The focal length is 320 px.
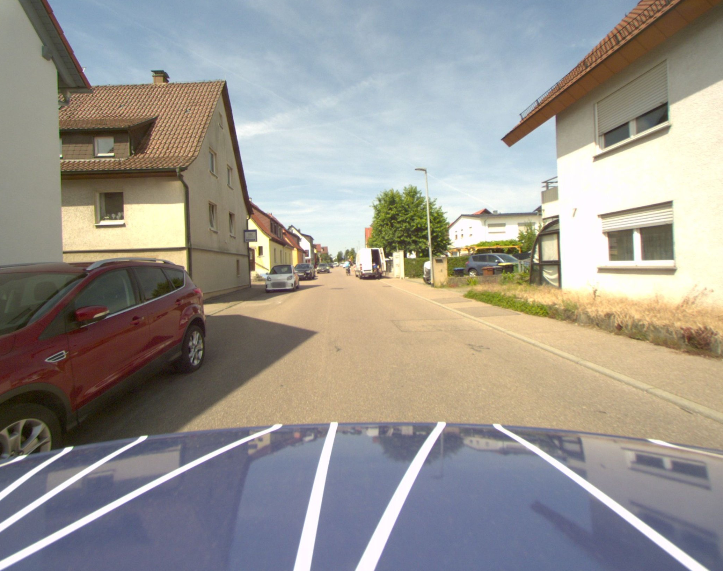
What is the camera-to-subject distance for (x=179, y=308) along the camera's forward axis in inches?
171

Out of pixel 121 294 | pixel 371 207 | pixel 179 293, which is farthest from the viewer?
pixel 371 207

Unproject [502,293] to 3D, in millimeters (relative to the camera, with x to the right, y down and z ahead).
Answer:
(4626, 218, 11038)

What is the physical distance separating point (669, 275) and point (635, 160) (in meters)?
2.45

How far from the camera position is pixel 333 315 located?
9943 mm

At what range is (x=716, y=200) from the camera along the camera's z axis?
5.72 metres

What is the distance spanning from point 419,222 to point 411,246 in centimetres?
220

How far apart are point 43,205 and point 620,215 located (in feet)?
39.9

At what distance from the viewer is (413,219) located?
91.8 feet

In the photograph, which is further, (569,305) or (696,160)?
(569,305)

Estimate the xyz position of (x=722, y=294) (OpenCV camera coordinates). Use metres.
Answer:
(5.85, 0.11, 5.76)

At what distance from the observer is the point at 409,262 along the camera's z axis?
25449mm

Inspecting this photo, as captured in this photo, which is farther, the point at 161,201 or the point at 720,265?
the point at 161,201

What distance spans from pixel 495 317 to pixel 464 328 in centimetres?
138

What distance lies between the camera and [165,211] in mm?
11260

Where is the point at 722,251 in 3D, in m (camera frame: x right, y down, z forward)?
(5.84, -0.57, 5.70)

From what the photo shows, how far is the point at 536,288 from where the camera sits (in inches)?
460

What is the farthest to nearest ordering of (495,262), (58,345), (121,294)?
(495,262) > (121,294) > (58,345)

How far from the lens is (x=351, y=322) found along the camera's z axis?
8887 millimetres

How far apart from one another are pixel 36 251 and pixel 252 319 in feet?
17.3

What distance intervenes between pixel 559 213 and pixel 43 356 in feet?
38.3

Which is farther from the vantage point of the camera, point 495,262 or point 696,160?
point 495,262

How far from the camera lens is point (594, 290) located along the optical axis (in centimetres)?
839
